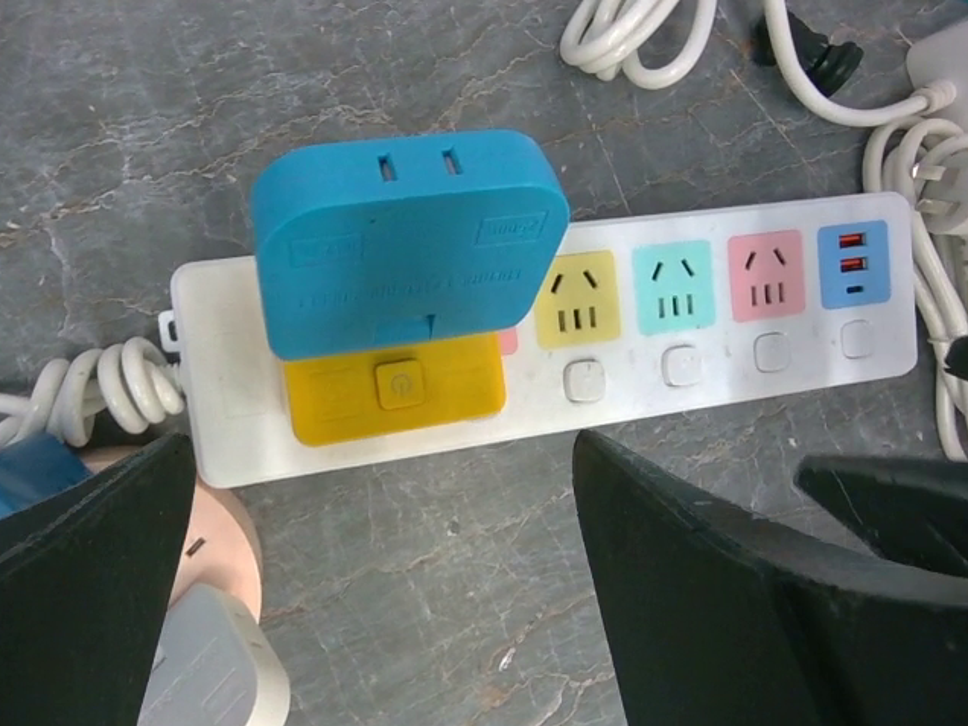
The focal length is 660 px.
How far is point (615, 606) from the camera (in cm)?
12.2
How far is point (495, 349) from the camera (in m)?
0.179
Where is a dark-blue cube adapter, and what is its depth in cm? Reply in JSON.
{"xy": [413, 224], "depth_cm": 12.6}
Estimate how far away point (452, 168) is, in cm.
12.7
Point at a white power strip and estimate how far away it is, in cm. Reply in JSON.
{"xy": [837, 341], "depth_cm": 27.1}
